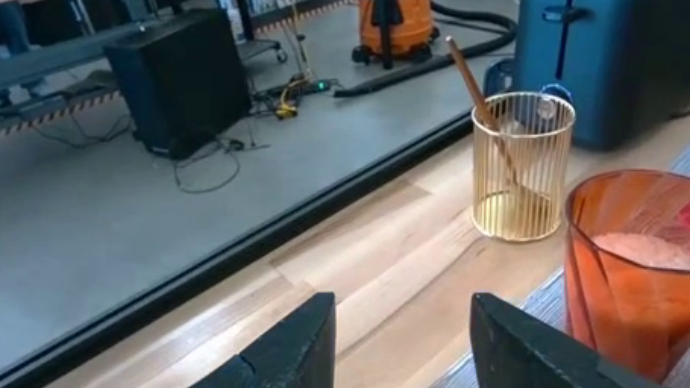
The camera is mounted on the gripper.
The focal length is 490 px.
> camera to point (x=49, y=287) distance pls
Reply in plain English.
Looks like 6.2 feet.
> camera to point (x=200, y=152) distance pls
Reply in plain English.
Looks like 8.7 feet.
> camera to point (x=272, y=140) distance pls
Reply in plain English.
Looks like 8.8 feet.
> camera to point (x=58, y=362) distance pls
Reply in plain English.
Looks like 1.2 feet.
> camera to point (x=137, y=44) distance pls
Reply in plain English.
Looks like 7.7 feet.
> camera to point (x=200, y=173) distance pls
Reply in plain English.
Looks like 8.1 feet.
> Where along the depth axis is point (x=125, y=361), counting from the camera? Reply in plain English.
Looks like 1.2 feet.
